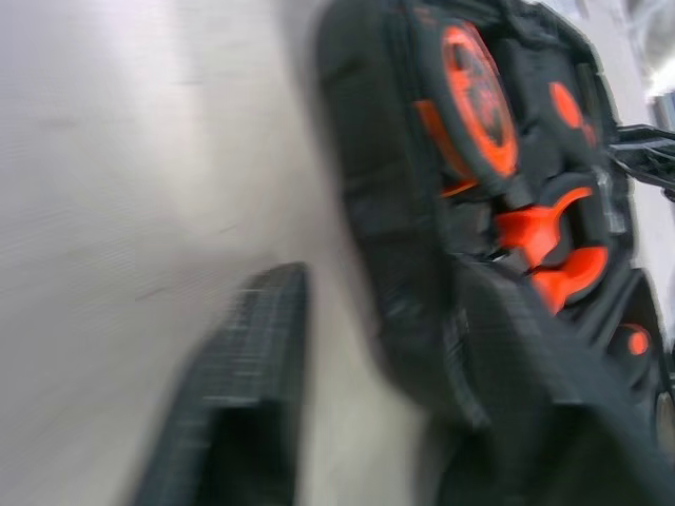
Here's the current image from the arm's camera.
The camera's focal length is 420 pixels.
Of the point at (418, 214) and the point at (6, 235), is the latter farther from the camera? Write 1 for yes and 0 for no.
0

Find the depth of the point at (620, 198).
237 mm

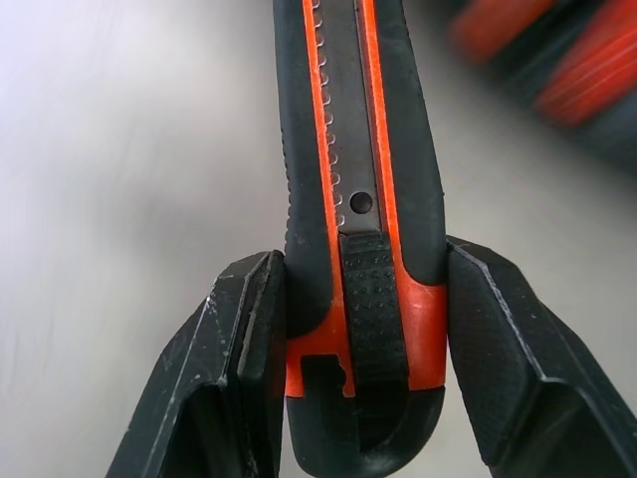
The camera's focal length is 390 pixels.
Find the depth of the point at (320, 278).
87 mm

